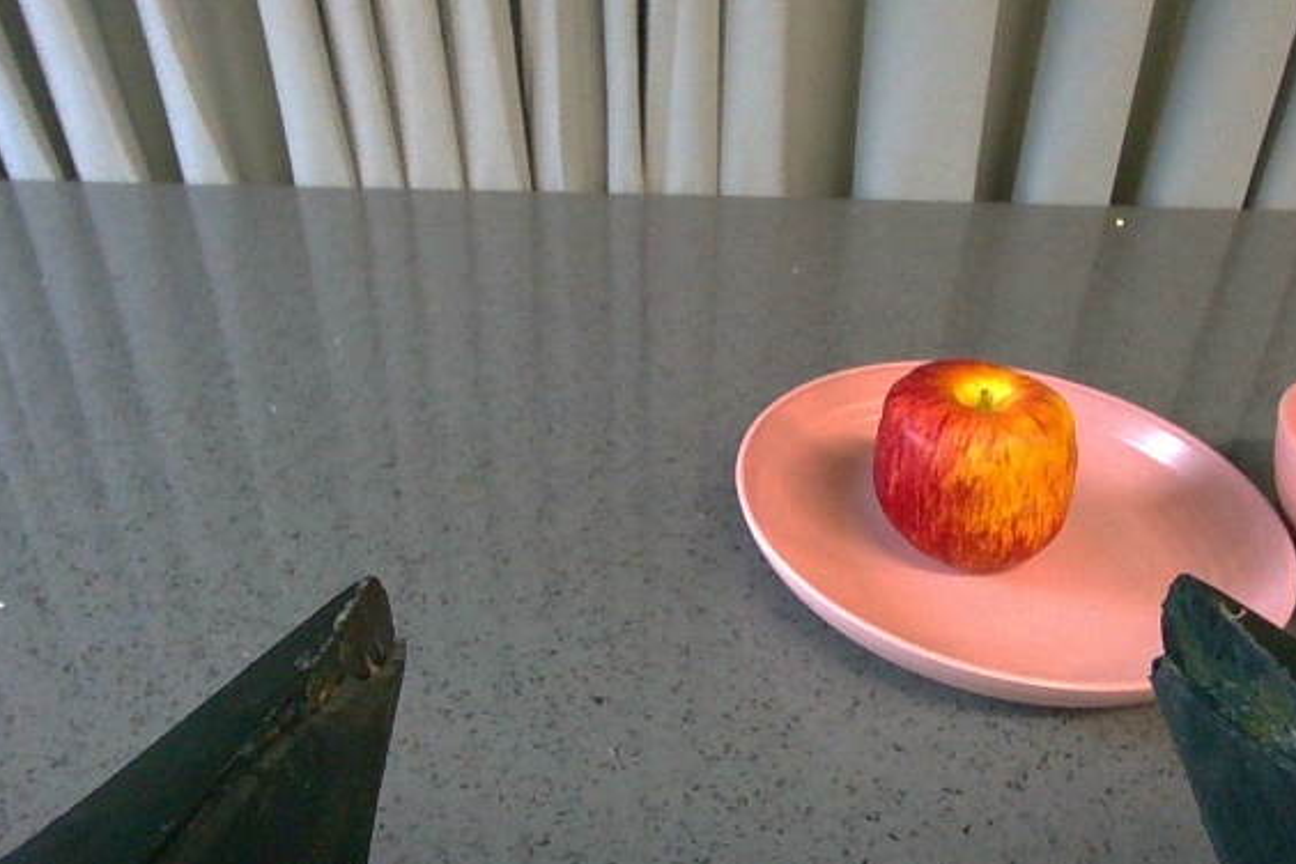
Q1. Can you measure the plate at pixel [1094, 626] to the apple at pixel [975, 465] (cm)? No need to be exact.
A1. around 7 centimeters

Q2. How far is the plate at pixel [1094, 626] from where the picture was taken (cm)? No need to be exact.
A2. around 31 centimeters

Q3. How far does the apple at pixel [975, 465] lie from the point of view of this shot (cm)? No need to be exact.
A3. around 30 centimeters

